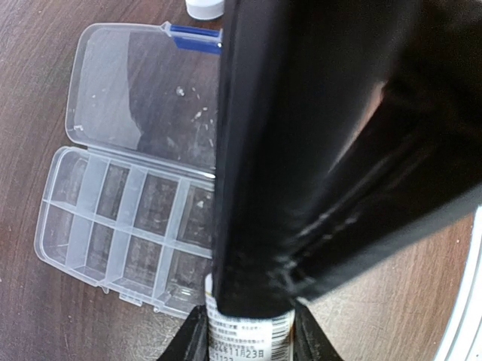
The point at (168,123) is 0.0 centimetres above the work surface.
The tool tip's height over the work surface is 3.0 centimetres.
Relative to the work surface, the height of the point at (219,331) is 5.0 centimetres.
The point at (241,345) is 5.4 centimetres above the work surface.
